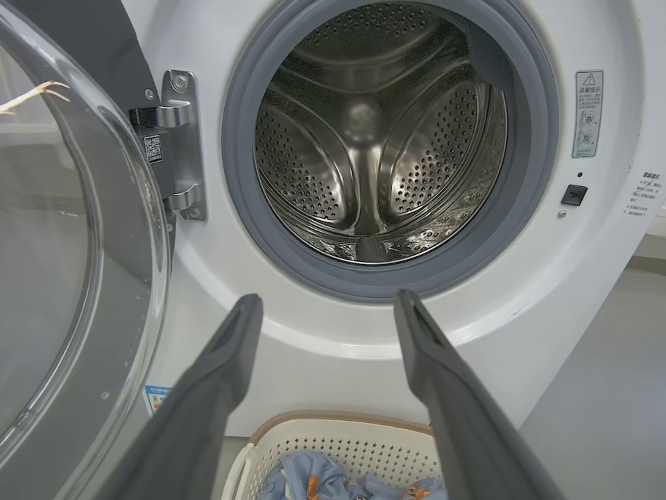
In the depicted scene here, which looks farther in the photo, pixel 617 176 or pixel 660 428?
pixel 660 428

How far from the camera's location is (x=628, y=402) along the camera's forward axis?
68.4 centimetres

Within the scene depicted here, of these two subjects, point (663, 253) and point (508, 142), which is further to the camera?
point (663, 253)

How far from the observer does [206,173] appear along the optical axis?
31.8 centimetres

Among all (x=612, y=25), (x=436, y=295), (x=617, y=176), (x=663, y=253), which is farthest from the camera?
(x=663, y=253)

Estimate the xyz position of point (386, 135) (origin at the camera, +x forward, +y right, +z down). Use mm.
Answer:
(599, 92, -199)

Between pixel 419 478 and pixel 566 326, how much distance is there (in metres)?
0.277

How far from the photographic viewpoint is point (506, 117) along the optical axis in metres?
0.329

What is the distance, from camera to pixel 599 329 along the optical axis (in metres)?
0.873

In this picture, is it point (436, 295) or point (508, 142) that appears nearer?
point (508, 142)

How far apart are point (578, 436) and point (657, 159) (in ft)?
1.752

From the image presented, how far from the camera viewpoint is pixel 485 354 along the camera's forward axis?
0.440m

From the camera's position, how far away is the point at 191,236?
0.349 meters

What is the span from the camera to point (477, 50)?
0.296 meters

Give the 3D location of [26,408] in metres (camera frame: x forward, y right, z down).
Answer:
(0.216, -0.195, 0.101)

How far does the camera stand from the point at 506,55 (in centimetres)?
28.7

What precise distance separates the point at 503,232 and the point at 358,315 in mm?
188

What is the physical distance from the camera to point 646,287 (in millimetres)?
1080

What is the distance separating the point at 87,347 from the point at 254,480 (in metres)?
0.287

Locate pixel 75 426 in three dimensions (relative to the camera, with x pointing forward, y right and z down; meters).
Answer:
(0.246, -0.184, 0.126)

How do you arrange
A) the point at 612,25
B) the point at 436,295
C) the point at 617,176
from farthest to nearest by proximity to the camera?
1. the point at 436,295
2. the point at 617,176
3. the point at 612,25

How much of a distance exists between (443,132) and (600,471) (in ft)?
2.033

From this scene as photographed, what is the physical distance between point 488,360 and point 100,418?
1.369 ft
